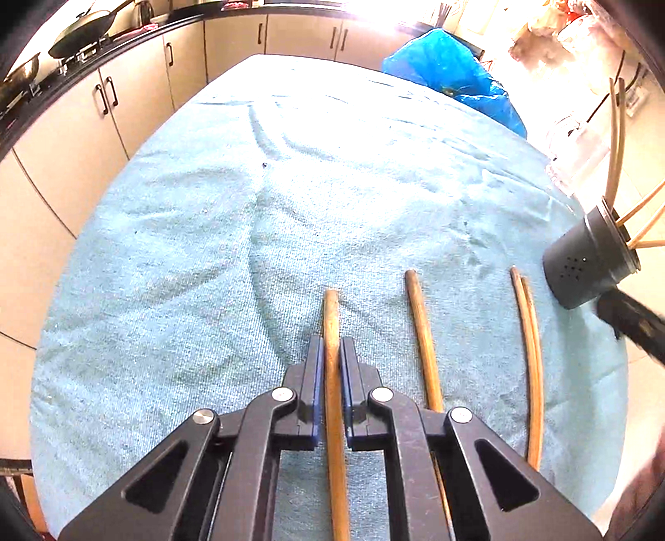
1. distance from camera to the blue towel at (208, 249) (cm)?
14.0
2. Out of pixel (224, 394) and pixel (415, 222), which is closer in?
pixel (224, 394)
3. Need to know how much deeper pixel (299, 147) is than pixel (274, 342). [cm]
7.1
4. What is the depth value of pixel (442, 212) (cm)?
19.1
